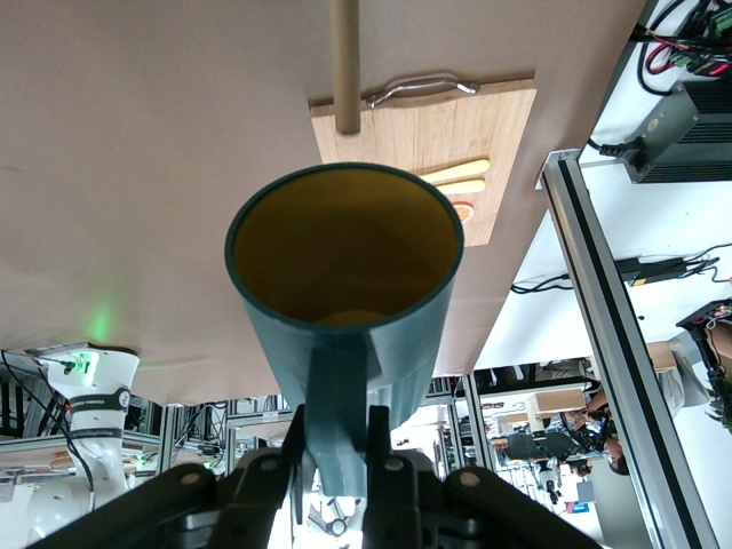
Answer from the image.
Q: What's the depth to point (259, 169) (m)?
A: 0.554 m.
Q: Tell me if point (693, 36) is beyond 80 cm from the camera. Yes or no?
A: No.
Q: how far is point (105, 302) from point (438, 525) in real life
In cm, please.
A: 90.7 cm.
